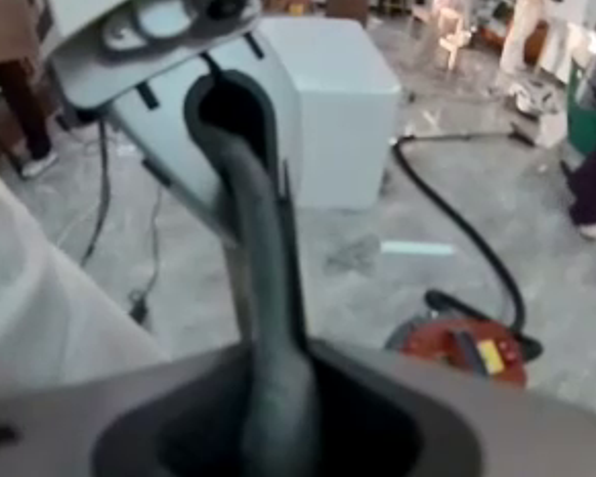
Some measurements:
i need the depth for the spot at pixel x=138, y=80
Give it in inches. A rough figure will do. approx. 5 inches
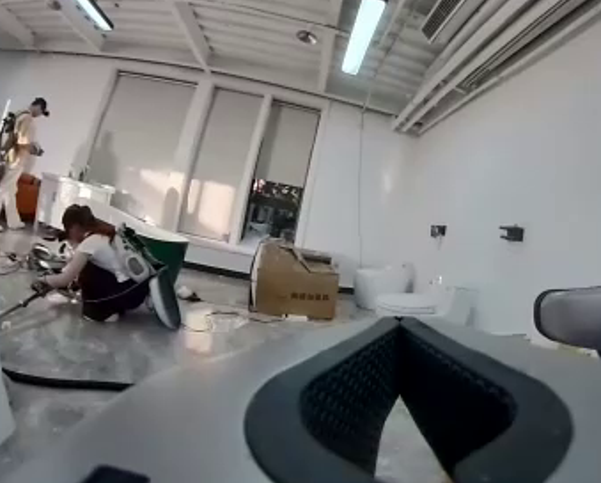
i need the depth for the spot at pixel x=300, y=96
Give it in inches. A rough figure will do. approx. 145 inches
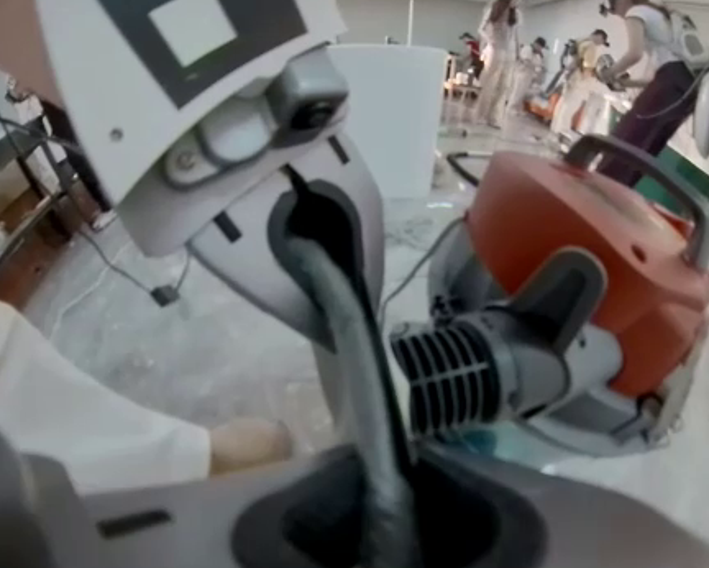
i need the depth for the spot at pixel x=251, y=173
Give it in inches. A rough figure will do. approx. 4 inches
